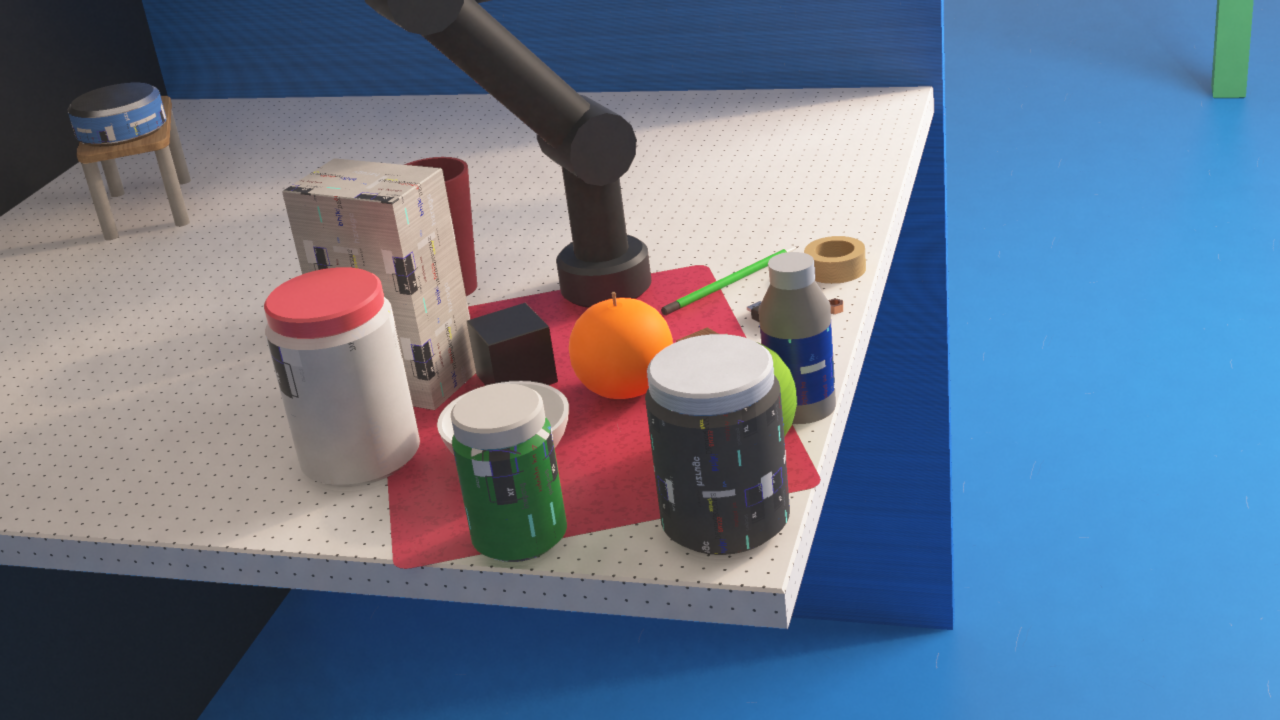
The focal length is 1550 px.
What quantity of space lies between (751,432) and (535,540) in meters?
0.153

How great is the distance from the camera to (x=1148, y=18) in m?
3.874

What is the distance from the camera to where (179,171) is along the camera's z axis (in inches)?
62.45

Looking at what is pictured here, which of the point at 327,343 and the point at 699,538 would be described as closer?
the point at 699,538

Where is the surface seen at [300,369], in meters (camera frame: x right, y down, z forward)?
(-0.219, 0.006, 1.001)

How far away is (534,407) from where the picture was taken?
91.9cm

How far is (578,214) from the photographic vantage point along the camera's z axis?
1.217 meters

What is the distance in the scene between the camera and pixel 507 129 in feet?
5.336

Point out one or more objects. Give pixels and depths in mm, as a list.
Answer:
- cube (512, 347): 1113 mm

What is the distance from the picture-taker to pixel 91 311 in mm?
1345

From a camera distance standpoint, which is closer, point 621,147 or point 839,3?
point 621,147

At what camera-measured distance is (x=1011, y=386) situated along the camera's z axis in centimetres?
242.4

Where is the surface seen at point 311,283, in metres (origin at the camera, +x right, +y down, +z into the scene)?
(-0.219, -0.051, 1.032)

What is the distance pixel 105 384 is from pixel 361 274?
310mm

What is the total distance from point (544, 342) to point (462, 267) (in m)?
0.179

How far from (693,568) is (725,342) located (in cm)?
13.6

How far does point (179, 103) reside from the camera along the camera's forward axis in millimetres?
1830
